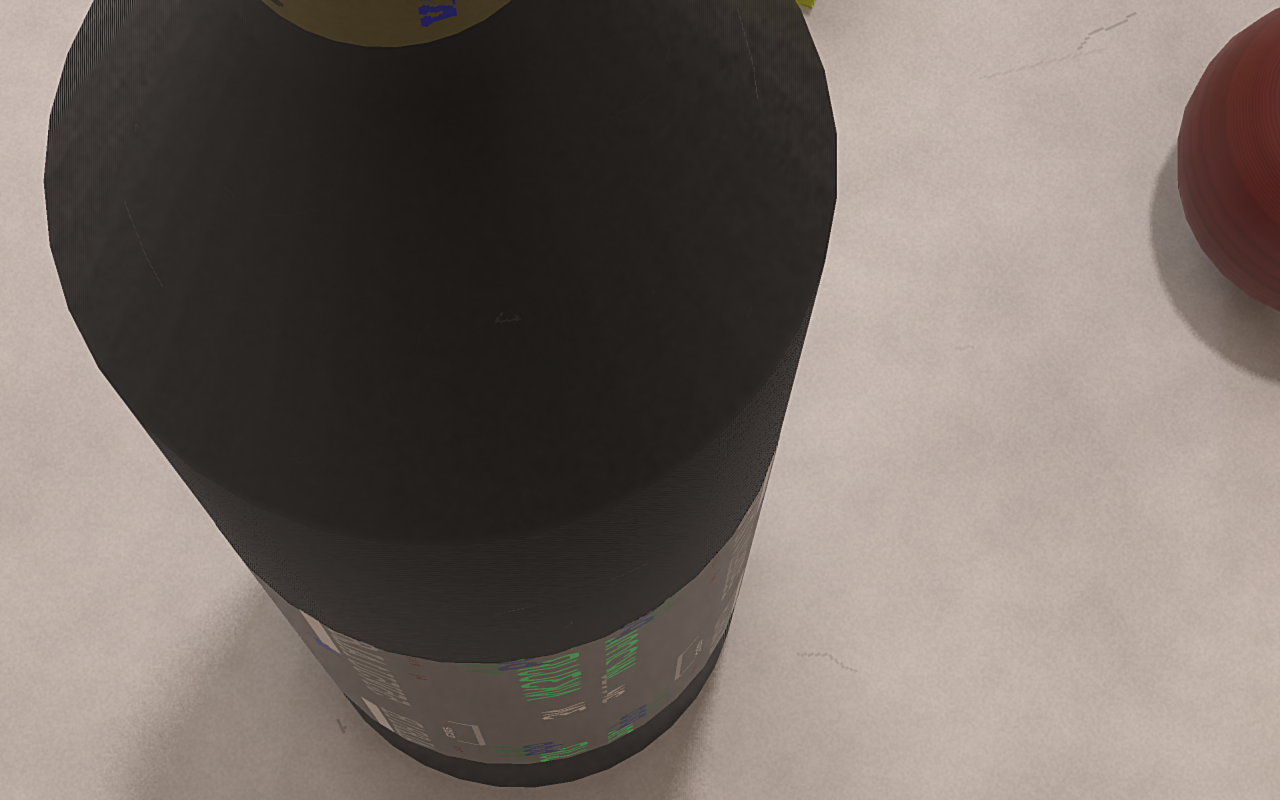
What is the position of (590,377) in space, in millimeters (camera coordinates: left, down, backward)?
(5, -2, -236)

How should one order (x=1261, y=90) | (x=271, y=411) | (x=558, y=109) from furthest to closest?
(x=1261, y=90) > (x=271, y=411) > (x=558, y=109)

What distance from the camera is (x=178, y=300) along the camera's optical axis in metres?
0.235

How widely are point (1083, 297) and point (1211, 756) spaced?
0.100 metres

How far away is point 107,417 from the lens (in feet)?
1.615

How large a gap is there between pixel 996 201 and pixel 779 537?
8.9cm

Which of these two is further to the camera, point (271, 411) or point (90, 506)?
point (90, 506)

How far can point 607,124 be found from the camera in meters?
0.218

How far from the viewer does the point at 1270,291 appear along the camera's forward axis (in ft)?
1.532

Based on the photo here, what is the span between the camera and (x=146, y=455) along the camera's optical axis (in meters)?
0.490

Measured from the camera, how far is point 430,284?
0.221m

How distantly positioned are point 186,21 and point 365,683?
17.6 cm

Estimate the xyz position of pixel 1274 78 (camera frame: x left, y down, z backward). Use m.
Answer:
(-0.122, -0.062, -0.452)

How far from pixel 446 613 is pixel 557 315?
0.231 ft

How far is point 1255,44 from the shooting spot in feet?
1.511

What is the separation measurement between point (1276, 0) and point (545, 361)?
337 mm

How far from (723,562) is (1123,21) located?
0.227 meters

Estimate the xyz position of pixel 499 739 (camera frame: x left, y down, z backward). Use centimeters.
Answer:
(2.4, 5.8, -40.1)

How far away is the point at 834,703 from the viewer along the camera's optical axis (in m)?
0.477

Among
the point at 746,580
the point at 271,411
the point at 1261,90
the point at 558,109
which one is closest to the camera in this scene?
the point at 558,109

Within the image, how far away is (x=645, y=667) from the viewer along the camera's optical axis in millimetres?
370

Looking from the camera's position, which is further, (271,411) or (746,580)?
(746,580)
